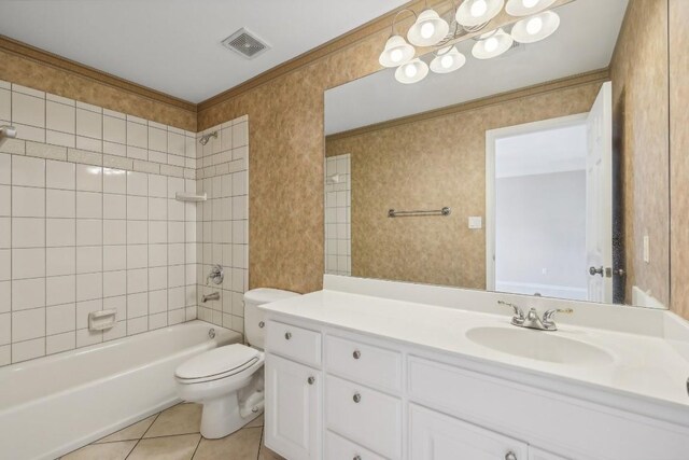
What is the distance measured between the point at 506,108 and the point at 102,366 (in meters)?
2.97

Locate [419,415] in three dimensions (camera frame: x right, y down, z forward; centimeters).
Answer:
(25, 63, 105)

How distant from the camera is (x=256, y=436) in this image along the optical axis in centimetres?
178

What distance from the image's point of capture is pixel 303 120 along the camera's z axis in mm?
2068

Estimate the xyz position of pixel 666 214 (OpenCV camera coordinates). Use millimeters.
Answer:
(1017, -48, 974)

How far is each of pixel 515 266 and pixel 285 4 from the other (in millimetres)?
1693

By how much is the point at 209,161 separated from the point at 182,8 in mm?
1308

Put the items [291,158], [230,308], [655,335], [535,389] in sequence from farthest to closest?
[230,308] > [291,158] > [655,335] > [535,389]

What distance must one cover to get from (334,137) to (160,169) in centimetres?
164

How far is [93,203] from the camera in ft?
7.35

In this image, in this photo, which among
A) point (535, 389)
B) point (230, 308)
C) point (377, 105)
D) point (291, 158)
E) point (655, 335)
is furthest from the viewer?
point (230, 308)

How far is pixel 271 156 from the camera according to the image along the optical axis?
7.39 feet

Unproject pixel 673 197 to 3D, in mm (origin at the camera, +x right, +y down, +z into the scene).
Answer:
(1004, -99, 943)

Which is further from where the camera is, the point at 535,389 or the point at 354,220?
the point at 354,220

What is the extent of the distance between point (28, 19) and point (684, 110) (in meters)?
2.90

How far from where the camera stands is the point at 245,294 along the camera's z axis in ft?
6.88

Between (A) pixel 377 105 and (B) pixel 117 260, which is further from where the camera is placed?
(B) pixel 117 260

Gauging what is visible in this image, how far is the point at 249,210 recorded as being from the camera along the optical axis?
2408mm

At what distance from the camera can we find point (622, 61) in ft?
3.78

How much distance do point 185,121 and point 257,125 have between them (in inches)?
35.9

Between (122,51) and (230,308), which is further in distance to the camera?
(230,308)

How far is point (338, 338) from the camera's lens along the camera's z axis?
1.26 m

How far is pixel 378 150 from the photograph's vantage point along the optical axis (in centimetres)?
175
